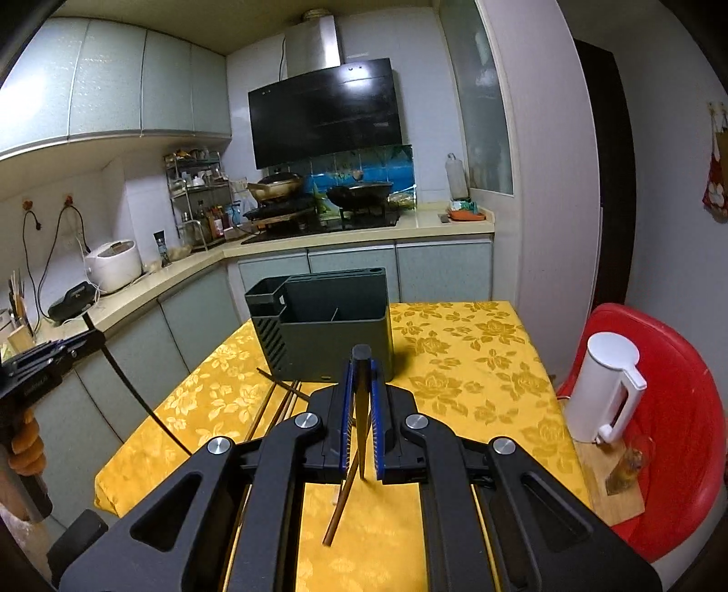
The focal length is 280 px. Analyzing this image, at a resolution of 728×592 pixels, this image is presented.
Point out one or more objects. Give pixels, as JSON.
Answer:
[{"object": "white kettle", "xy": [605, 391]}, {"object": "red chair", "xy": [683, 410]}]

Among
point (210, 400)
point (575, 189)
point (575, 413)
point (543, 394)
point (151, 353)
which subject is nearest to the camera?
point (543, 394)

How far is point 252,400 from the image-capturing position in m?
0.414

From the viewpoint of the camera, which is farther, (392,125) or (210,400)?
(392,125)

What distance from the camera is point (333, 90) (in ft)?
3.867

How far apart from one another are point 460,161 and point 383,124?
17.24 inches

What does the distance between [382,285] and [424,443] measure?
1.113 ft

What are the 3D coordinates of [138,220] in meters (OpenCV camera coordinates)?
(-1.107, -0.392, 1.023)

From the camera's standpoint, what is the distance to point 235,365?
51.4cm

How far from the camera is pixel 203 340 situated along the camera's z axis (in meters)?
1.065

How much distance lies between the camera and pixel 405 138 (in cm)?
135.2

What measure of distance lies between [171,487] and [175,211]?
167.8 centimetres

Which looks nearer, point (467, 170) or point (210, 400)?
point (210, 400)

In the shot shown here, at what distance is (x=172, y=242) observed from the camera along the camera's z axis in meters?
1.271

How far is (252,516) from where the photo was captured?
39mm

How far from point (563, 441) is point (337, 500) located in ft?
0.908

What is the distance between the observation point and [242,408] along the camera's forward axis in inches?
15.58

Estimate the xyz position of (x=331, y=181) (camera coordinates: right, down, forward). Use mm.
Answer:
(-172, -685, 1522)
